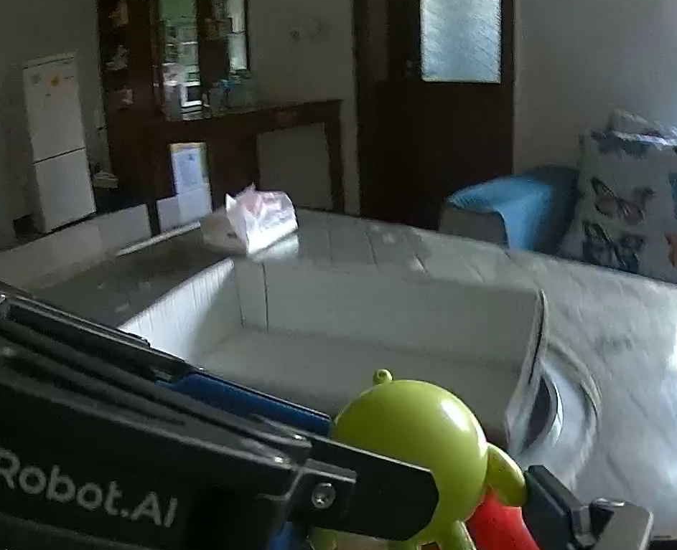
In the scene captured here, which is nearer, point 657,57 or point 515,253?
point 515,253

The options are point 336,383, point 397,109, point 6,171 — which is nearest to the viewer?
point 336,383

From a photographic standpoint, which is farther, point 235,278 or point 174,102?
point 174,102

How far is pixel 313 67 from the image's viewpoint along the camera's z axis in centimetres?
270.8

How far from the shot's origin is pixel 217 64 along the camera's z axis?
133.86 inches

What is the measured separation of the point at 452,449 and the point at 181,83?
4.639 metres

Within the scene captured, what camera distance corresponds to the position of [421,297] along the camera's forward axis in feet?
1.396

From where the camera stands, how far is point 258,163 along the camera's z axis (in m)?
3.223

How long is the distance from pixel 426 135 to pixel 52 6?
3.610 m

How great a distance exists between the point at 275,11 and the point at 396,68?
80.5cm

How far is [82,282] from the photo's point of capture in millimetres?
702

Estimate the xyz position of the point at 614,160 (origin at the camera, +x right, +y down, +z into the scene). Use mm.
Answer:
(844, -385, 1488)

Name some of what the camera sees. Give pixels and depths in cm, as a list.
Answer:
- plastic bag (249, 222): 71.5 cm
- red toy (498, 548): 19.8 cm

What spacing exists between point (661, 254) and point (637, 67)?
0.792m

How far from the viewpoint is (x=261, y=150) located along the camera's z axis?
3133mm

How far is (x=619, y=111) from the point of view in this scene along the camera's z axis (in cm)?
159.8

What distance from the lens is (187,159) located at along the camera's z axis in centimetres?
414.4

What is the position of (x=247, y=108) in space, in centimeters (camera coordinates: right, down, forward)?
(-46.7, -83.1, 255.5)
